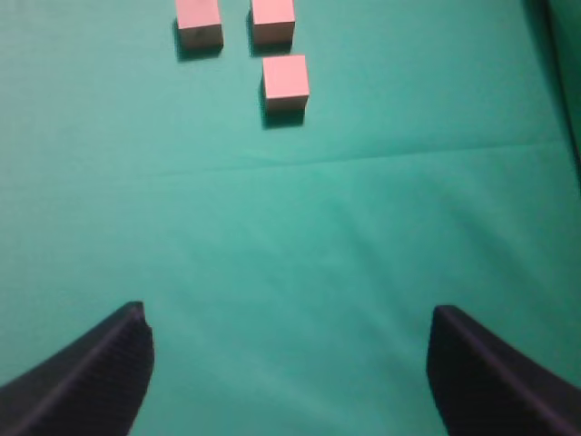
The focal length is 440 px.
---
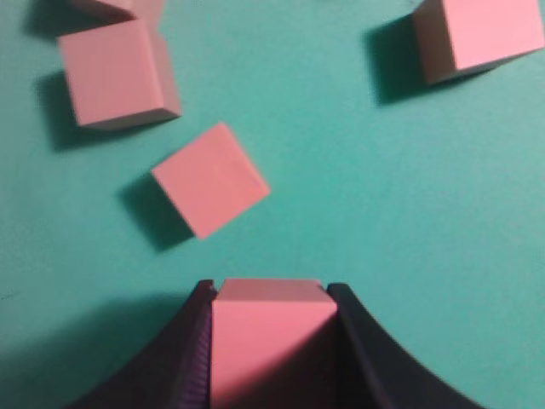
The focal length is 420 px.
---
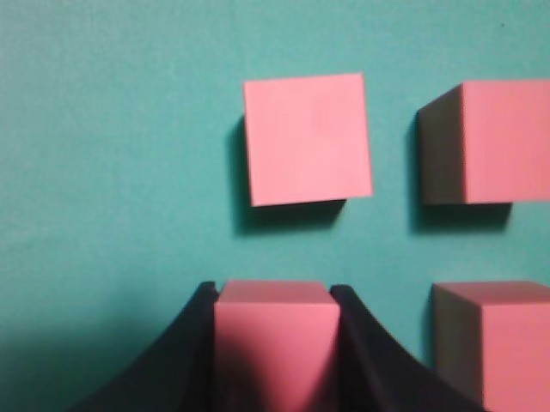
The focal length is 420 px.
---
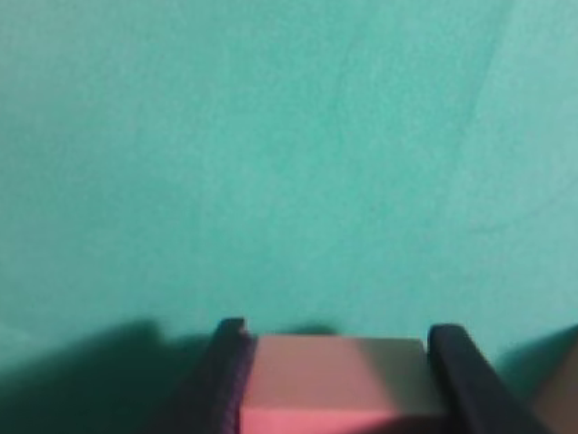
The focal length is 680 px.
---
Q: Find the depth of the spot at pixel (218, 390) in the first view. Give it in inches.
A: Roughly 12 inches from the viewpoint.
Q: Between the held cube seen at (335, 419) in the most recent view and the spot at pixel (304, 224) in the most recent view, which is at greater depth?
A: That's the spot at pixel (304, 224) in the most recent view.
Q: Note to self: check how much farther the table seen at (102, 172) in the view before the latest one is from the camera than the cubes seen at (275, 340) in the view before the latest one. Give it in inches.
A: The table seen at (102, 172) in the view before the latest one is farther by 1 inch.
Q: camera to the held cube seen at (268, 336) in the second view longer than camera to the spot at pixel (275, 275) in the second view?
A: no
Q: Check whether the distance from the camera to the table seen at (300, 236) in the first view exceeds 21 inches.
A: no
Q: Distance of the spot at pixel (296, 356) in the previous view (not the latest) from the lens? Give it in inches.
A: 4 inches or so.
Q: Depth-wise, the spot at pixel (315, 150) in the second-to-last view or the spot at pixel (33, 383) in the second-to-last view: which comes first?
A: It looks like the spot at pixel (315, 150) in the second-to-last view is nearer.
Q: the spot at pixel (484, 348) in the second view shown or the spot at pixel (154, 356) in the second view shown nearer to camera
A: The spot at pixel (154, 356) in the second view shown is nearer.
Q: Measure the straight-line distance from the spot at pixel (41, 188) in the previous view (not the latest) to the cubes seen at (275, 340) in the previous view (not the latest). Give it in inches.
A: I get 3 inches.
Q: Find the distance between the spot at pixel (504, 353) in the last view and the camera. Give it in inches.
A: Maybe 6 inches.
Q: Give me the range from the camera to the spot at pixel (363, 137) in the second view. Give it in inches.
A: Roughly 7 inches.
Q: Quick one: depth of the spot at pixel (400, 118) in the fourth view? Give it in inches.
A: Roughly 6 inches from the viewpoint.
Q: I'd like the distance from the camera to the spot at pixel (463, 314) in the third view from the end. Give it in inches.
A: Close to 7 inches.
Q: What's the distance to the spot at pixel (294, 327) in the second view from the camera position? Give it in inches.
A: Somewhere near 4 inches.
